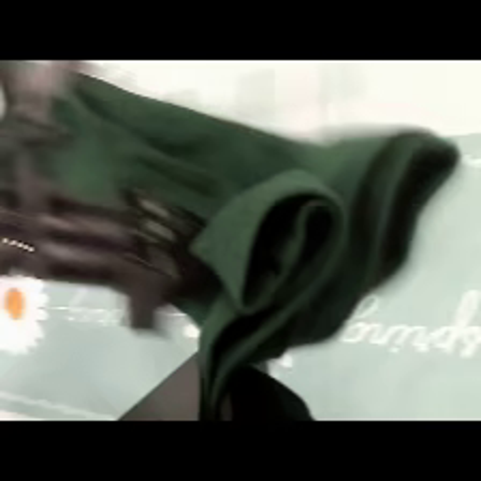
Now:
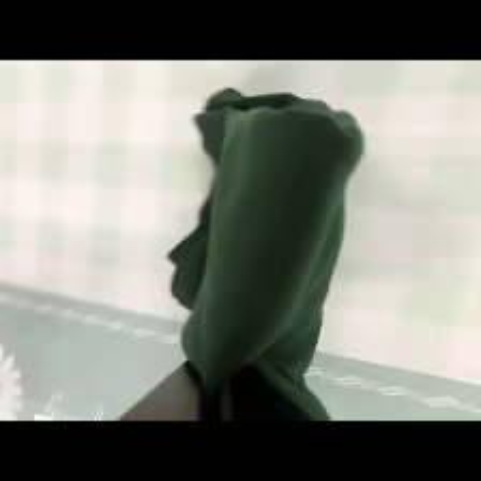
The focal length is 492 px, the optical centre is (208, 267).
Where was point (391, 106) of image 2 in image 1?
out of view
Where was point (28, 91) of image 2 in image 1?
out of view
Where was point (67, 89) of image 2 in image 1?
out of view
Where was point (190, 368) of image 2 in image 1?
on the gripper
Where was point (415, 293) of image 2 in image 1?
out of view
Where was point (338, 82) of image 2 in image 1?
out of view
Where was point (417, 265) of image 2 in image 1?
out of view
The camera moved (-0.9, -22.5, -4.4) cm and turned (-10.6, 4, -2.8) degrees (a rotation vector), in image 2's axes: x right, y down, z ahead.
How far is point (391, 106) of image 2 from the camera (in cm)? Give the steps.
Match in image 1: out of view, so can't triangulate
Depth by eye ≈ 35.5 cm
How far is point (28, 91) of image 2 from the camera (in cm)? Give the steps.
Match in image 1: out of view, so can't triangulate
Depth by eye ≈ 52.7 cm
